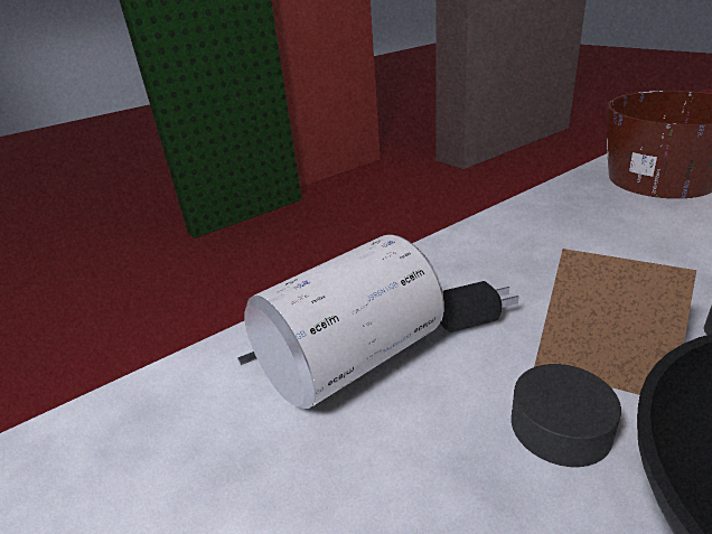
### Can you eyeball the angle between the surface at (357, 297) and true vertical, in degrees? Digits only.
52

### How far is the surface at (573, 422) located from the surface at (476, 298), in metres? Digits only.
0.11

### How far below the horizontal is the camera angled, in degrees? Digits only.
31

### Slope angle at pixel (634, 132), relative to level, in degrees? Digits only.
83

